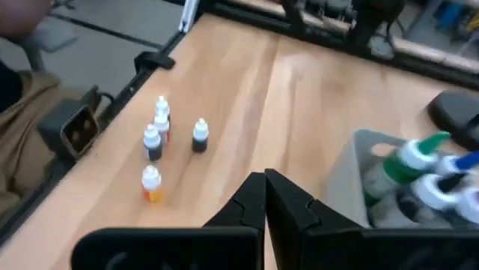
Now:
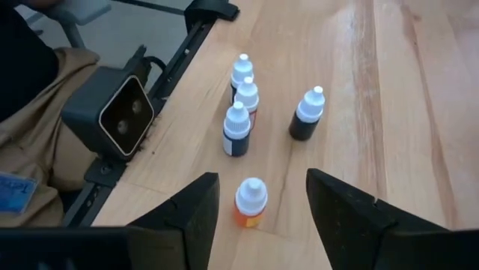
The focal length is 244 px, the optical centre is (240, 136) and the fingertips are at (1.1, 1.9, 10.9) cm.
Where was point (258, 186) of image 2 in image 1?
[153, 171]
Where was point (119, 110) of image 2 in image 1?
[74, 125]
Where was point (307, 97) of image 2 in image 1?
[196, 124]
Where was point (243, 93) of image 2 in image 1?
[157, 120]
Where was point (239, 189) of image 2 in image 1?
[143, 173]
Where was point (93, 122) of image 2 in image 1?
[57, 131]
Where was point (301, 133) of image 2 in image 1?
[196, 148]
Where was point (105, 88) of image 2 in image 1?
[67, 111]
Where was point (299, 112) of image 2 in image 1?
[193, 134]
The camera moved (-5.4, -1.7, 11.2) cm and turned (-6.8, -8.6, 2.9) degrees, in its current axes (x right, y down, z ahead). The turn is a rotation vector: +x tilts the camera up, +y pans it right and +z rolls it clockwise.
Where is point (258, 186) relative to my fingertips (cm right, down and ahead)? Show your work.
Same point in image 1: (153, 171)
Lens distortion: small
Corrected for the turn = (153, 171) rotated by (6.8, 8.6, -2.9) degrees = (194, 144)
Shift in x = 194 - 258 = -64 px
Pixels from centre = 194 - 240 = -46 px
Depth = (focal length * move right - pixels from centre * move ahead) / shift = (244 * (-5.4) - (-46) * 11.2) / (-64) = (-1317.6 - (-515.2)) / (-64) = -802.4 / (-64) = 12.5 cm
Right of the camera = (x - centre x) * depth / focal length = (258 - 240) * 12.5 / 244 = 0.9 cm
Down from the camera = (y - centre y) * depth / focal length = (186 - 136) * 12.5 / 244 = 2.6 cm
From the fingertips = (right, down, depth) - fingertips = (0.9, 2.6, 12.5) - (1.1, 1.9, 10.9) = (-0.2, 0.7, 1.6) cm
Between the fingers? maybe
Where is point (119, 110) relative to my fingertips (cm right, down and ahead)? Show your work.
Same point in image 1: (74, 125)
Lens distortion: small
Corrected for the turn = (74, 125) rotated by (6.8, 8.6, -2.9) degrees = (121, 105)
Shift in y = 105 - 110 = -5 px, too small to triangulate
Estimated depth ~ 15.1 cm
Right of the camera = (x - centre x) * depth / focal length = (119 - 240) * 15.1 / 244 = -7.5 cm
Down from the camera = (y - centre y) * depth / focal length = (110 - 136) * 15.1 / 244 = -1.6 cm
From the fingertips = (right, down, depth) - fingertips = (-7.5, -1.6, 15.1) - (1.1, 1.9, 10.9) = (-8.6, -3.5, 4.2) cm
Between the fingers? no
